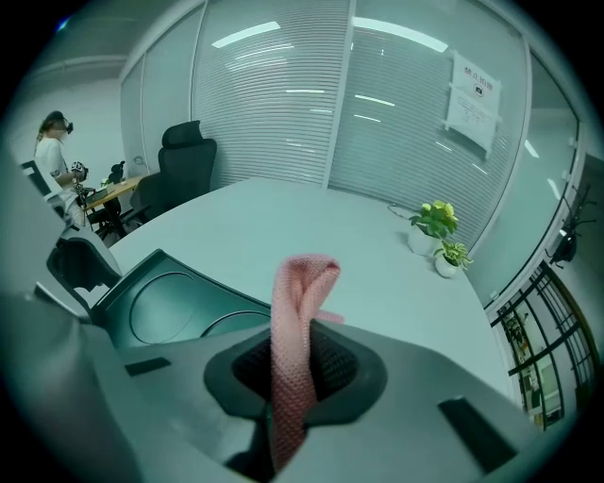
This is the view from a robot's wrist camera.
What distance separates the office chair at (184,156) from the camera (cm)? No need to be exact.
The office chair at (184,156) sits about 70 cm away.
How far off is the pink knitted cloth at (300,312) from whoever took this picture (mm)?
Its depth is about 90 mm.
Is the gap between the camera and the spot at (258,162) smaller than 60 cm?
No.
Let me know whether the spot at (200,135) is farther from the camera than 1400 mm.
No.
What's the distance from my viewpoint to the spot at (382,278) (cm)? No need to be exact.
Maybe 25 cm.
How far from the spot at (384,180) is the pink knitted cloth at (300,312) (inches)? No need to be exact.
Somewhere around 31 in.
